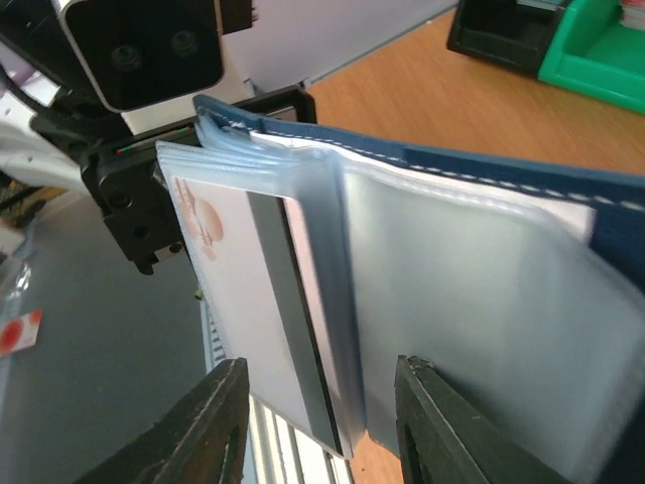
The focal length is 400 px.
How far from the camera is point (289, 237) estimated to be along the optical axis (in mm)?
86

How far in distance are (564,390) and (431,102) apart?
47.1 cm

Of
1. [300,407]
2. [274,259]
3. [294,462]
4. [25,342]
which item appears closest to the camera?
[274,259]

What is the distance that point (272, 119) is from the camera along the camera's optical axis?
0.10 metres

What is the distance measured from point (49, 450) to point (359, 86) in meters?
0.61

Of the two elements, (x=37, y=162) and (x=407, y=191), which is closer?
(x=407, y=191)

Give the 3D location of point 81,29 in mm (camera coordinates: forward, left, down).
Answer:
(106, 65, -57)

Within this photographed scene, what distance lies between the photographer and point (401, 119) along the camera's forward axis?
493 mm

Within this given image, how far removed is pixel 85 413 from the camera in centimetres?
48.2

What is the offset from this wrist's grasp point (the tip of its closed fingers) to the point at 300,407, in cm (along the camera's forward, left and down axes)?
(2.6, 0.6, 1.8)

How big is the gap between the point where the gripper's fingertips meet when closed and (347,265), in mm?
28

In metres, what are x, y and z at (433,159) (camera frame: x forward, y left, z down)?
(0.065, -0.019, -0.013)

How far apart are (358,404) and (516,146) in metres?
0.39

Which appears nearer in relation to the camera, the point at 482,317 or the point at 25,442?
the point at 482,317

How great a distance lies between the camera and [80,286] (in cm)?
58.7

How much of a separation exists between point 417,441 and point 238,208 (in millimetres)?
64

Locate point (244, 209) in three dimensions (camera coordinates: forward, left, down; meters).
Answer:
(0.092, 0.017, -0.007)

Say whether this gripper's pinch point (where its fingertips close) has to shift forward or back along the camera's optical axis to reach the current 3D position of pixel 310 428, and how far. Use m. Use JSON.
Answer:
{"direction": "forward", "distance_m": 0.028}

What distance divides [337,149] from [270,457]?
0.38 metres

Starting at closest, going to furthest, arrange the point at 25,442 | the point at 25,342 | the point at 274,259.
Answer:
the point at 274,259
the point at 25,442
the point at 25,342

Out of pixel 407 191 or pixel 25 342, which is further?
pixel 25 342

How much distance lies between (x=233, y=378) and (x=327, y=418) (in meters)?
0.04

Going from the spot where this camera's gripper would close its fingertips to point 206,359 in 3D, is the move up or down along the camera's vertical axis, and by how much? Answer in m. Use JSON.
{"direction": "down", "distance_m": 0.103}

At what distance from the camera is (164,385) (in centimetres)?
45.5

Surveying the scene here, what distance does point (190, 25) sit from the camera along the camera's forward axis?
120 millimetres

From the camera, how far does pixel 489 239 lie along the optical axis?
6.3cm

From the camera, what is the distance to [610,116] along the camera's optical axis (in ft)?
1.28
